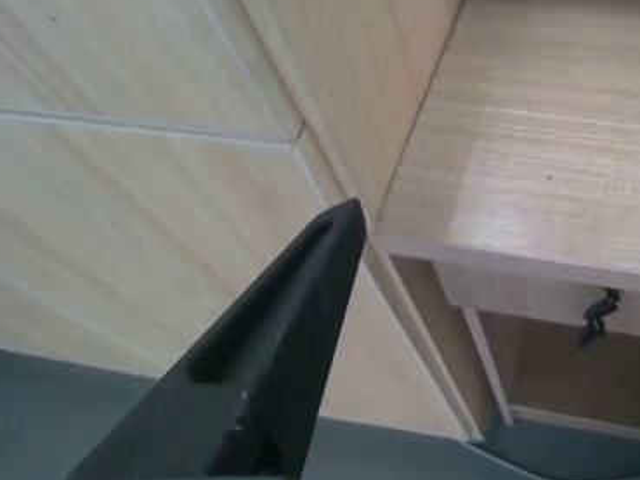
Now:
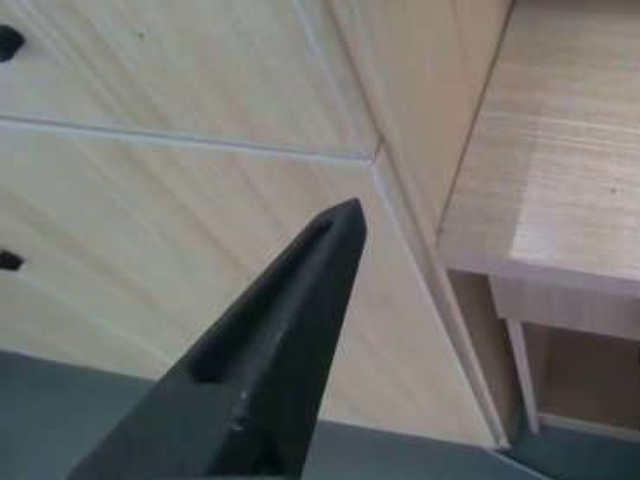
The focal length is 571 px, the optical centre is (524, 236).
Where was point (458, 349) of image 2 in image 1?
[413, 336]
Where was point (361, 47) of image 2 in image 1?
[269, 31]
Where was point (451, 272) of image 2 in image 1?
[396, 259]
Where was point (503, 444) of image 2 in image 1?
[477, 436]
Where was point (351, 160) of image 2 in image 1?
[273, 143]
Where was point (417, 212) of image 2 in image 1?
[351, 196]
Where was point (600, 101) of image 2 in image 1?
[544, 91]
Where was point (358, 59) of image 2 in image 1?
[267, 43]
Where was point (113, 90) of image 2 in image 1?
[38, 75]
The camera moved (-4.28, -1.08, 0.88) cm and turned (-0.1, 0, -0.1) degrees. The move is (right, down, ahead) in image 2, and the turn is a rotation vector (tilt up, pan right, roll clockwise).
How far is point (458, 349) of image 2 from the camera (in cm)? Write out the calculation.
Match in image 1: (413, 336)
Lens distortion: small
Without the rotation = (413, 336) rotated by (0.1, 0, 0.1) degrees = (413, 335)
Disparity in x = 413 - 458 = -45 px
Pixels from centre = 413 - 524 = -111 px
Depth = (focal length · move right - pixels from centre · move ahead) / disparity = (571 · (-4.28) - (-111) · 0.88) / (-45) = (-2443.88 - (-97.68)) / (-45) = -2346.2 / (-45) = 52.1 cm
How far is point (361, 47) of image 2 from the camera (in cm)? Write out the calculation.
Match in image 1: (269, 31)
Lens distortion: small
Without the rotation = (269, 31) rotated by (0.1, 0, 0.1) degrees = (269, 29)
Disparity in x = 269 - 361 = -92 px
Pixels from centre = 269 - 524 = -255 px
Depth = (focal length · move right - pixels from centre · move ahead) / disparity = (571 · (-4.28) - (-255) · 0.88) / (-92) = (-2443.88 - (-224.4)) / (-92) = -2219.48 / (-92) = 24.1 cm
